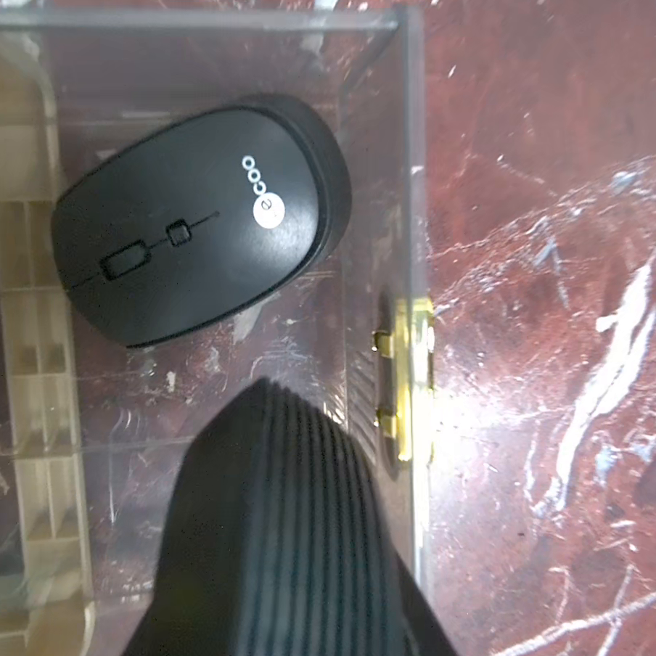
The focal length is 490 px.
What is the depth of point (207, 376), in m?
0.194
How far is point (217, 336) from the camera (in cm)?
19.3
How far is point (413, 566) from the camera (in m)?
0.135
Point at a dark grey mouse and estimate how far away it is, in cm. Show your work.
Position in the image: (210, 212)
Endpoints: (63, 283), (342, 154)
Span in the image = √((342 - 63)² + (283 - 154)²) = 307 px
Actual span ≈ 9.6 cm
Distance = focal length × actual span / span in the image = 490 × 9.6 / 307 = 15.3 cm
